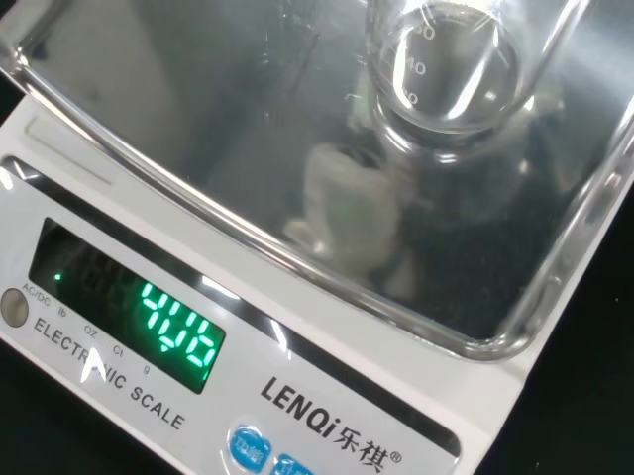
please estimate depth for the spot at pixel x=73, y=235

approximately 0.205 m

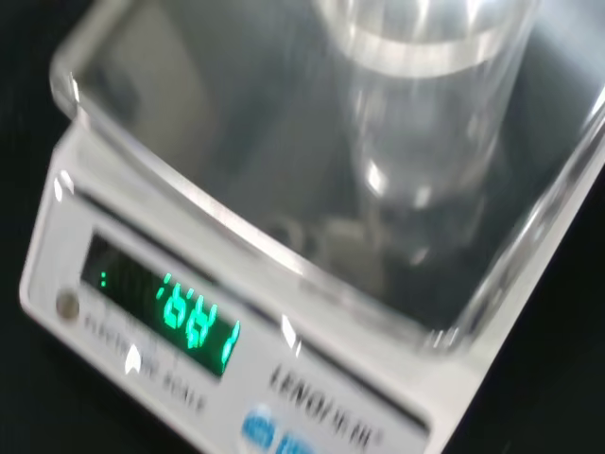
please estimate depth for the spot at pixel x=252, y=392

approximately 0.217 m

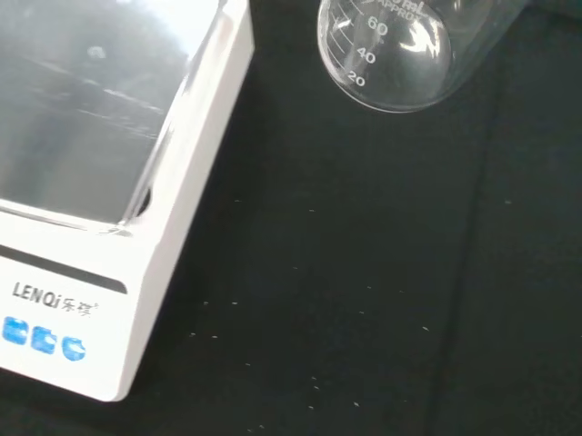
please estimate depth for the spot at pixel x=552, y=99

approximately 0.376 m

